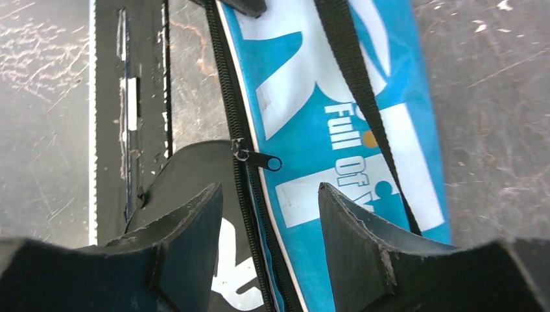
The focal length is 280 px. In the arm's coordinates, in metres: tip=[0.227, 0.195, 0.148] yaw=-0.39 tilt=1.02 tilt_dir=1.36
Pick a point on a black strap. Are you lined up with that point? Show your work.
Black strap: pixel (340, 14)
Where the gripper would land if it went straight down: (282, 188)
Offset right in the image ~ 0.038 m
Offset up in the image ~ 0.104 m
Image right, in the arm's axes = (cos(yaw), sin(yaw)) = (cos(-0.39), sin(-0.39)) = (0.925, -0.380)
Image up, in the arm's axes = (-sin(yaw), cos(yaw)) = (0.380, 0.925)
Move = offset right * image right + offset up * image up = 0.038 * (0.925, -0.380) + 0.104 * (0.380, 0.925) = (0.075, 0.082) m
Target = tip + move = (0.227, 0.195) + (0.075, 0.082) = (0.302, 0.277) m
Distance to move = sqrt(0.075**2 + 0.082**2) = 0.111 m
Lined up (within 0.02 m)? 0.111 >= 0.02, so no
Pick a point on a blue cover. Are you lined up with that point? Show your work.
Blue cover: pixel (310, 130)
Where the gripper would land if it went straight down: (282, 188)
Offset right in the image ~ 0.017 m
Offset up in the image ~ 0.036 m
Image right, in the arm's axes = (cos(yaw), sin(yaw)) = (cos(-0.39), sin(-0.39)) = (0.925, -0.380)
Image up, in the arm's axes = (-sin(yaw), cos(yaw)) = (0.380, 0.925)
Move = offset right * image right + offset up * image up = 0.017 * (0.925, -0.380) + 0.036 * (0.380, 0.925) = (0.029, 0.027) m
Target = tip + move = (0.227, 0.195) + (0.029, 0.027) = (0.256, 0.222) m
Distance to move = sqrt(0.029**2 + 0.027**2) = 0.040 m
Lined up (within 0.02 m)? 0.040 >= 0.02, so no
